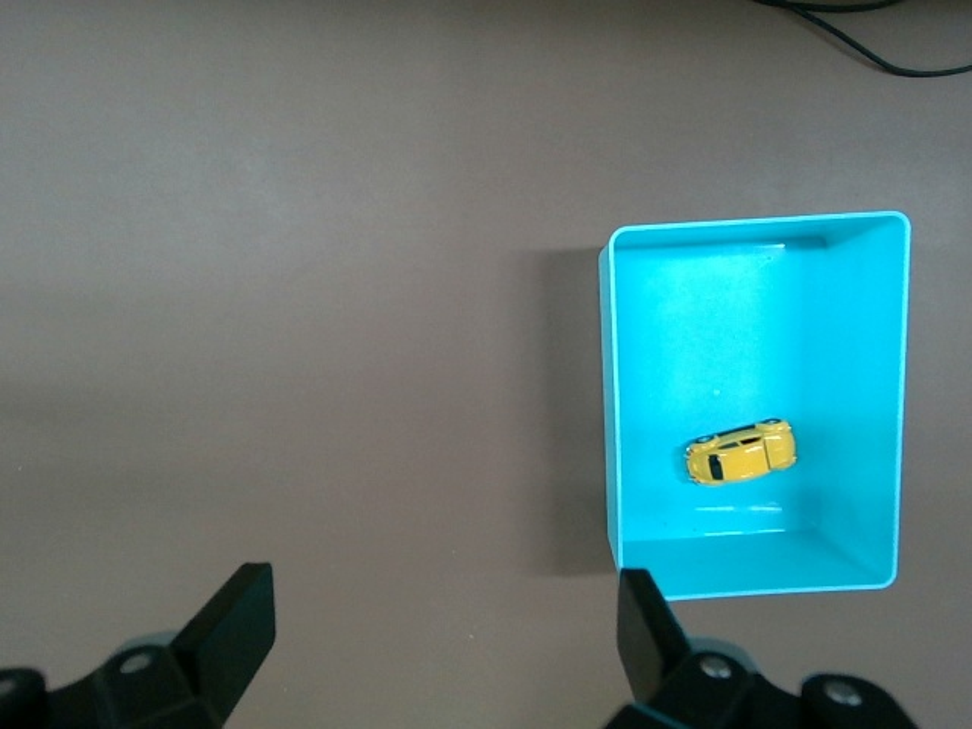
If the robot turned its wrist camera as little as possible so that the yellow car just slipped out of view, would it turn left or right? left
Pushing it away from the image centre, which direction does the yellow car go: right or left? right
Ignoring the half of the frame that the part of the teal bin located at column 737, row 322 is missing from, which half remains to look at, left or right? right
